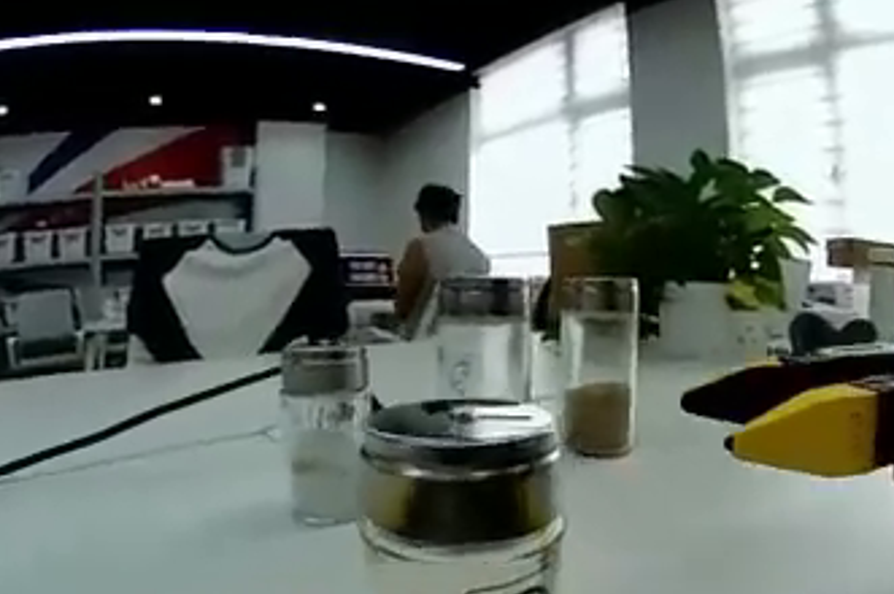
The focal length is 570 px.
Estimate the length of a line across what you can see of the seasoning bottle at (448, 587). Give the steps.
Real size ~ 3.9 cm
Opposite edges: (371, 587), (555, 587)
Size in the image = 555 - 371 = 184 px
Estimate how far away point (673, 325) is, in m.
0.909
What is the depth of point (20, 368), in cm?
283.4
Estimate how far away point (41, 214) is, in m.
3.657
